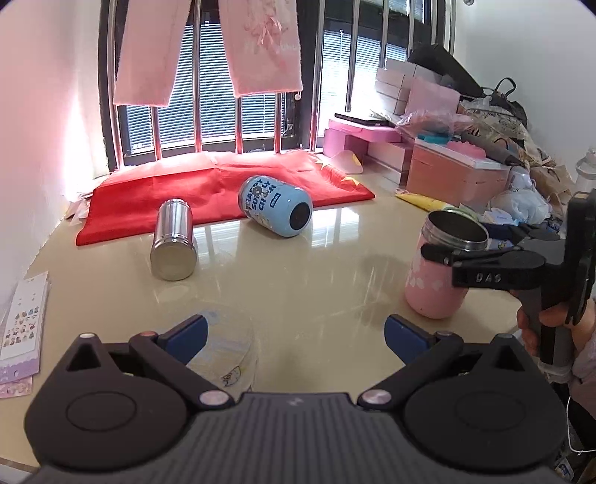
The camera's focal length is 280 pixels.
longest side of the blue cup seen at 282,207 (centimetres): 13.2
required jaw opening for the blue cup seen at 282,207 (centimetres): 7.8
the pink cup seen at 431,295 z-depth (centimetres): 28.7
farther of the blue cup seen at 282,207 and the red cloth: red cloth
